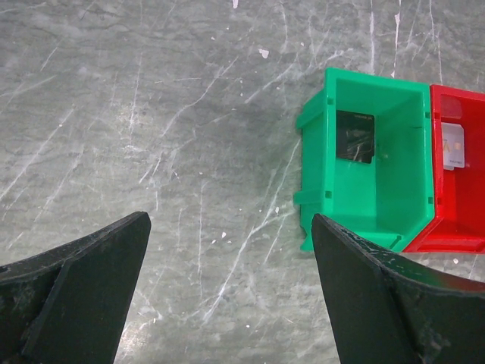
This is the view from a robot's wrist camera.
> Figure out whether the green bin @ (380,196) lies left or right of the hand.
Should be right.
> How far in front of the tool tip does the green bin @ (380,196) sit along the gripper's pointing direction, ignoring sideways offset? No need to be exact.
That'd be 14 centimeters.
